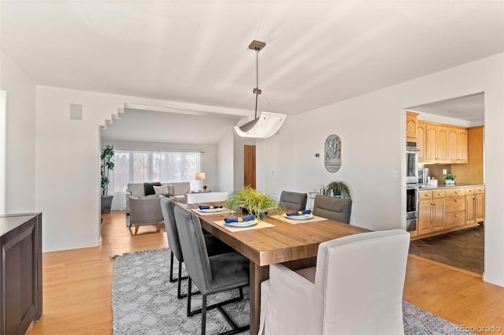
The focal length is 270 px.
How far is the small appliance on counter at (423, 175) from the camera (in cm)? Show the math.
Opposite edges: (423, 167), (423, 184)
True span ≈ 32.4 cm
Apparent span = 184 - 167 = 17 px
Depth = focal length × true span / apparent span = 270 × 32.4 / 17 = 514.6 cm
